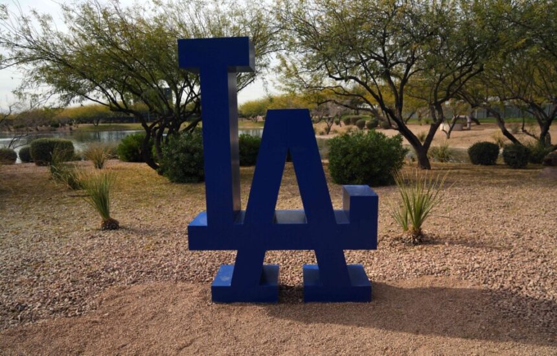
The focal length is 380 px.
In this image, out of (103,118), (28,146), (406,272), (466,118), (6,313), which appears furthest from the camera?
(103,118)

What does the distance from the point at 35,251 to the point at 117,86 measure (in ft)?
21.7

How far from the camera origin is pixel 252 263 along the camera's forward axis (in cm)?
324

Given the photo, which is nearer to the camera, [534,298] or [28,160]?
[534,298]

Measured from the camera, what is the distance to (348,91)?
39.4ft

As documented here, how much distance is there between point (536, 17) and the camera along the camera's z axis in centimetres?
820

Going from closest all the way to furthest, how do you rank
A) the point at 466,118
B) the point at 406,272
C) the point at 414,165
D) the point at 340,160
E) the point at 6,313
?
the point at 6,313, the point at 406,272, the point at 340,160, the point at 414,165, the point at 466,118

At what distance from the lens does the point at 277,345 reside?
2.62 m

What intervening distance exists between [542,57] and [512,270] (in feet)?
29.5

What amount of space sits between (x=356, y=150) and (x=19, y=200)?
6987 mm

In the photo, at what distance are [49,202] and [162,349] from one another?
6.13 metres

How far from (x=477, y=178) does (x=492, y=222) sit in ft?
14.1

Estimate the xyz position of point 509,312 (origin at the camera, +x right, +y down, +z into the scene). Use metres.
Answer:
(1.81, 1.05, 2.97)

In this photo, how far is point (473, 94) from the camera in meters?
13.9

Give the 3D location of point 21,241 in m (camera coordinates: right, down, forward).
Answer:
(-3.40, 0.84, 5.02)

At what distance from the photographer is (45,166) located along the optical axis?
13.1 m

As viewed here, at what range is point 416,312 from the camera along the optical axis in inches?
119

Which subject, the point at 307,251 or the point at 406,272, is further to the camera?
the point at 307,251

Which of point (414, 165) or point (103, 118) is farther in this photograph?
point (103, 118)

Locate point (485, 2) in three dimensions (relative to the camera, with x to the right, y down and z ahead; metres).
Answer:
(4.65, -3.93, 8.52)

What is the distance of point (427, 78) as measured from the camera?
959 centimetres

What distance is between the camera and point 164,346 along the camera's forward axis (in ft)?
8.59

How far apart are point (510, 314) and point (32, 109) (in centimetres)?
1175
